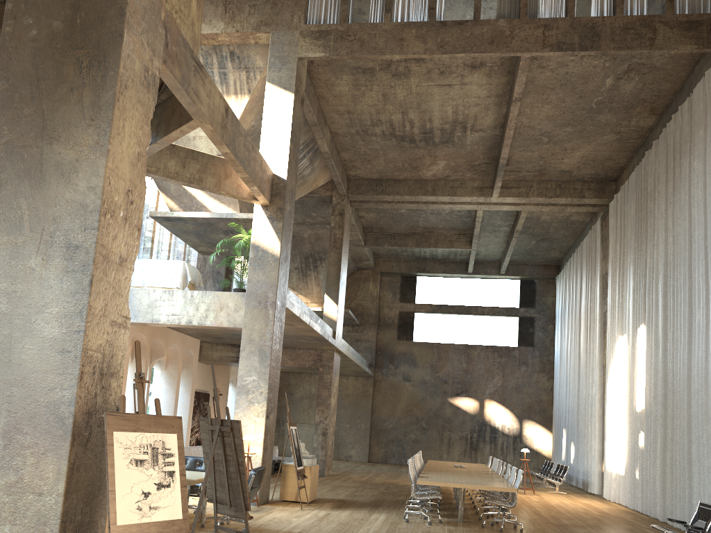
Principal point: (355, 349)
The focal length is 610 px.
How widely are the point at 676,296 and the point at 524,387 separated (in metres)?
14.9

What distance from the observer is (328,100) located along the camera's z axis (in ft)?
48.6

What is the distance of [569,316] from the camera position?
23381mm

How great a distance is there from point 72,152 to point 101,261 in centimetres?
91

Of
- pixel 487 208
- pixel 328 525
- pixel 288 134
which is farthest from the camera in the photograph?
pixel 487 208

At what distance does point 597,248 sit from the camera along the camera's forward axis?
19.5 metres

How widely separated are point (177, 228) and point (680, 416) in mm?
12141

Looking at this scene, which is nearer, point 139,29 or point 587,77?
point 139,29

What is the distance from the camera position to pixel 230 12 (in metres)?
12.6

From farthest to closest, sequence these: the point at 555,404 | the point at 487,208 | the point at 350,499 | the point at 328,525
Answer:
the point at 555,404 → the point at 487,208 → the point at 350,499 → the point at 328,525

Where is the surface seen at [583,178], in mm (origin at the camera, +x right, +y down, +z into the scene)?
(6796, -5076, 18181)

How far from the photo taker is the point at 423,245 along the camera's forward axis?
79.9 feet

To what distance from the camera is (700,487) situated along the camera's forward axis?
1082 cm

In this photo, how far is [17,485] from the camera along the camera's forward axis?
14.6 ft

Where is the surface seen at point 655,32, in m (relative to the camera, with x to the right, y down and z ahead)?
(5.53, -5.82, 11.23)

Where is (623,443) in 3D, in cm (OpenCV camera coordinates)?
(684, 242, 1558)

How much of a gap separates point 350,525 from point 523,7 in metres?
10.1

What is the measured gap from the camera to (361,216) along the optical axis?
2279 centimetres

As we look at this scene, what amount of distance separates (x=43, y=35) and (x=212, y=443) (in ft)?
13.0

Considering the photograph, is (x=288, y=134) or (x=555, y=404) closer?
(x=288, y=134)

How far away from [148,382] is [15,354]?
3.21 ft

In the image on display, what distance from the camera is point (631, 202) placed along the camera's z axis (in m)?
16.0

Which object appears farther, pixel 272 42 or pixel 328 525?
pixel 272 42
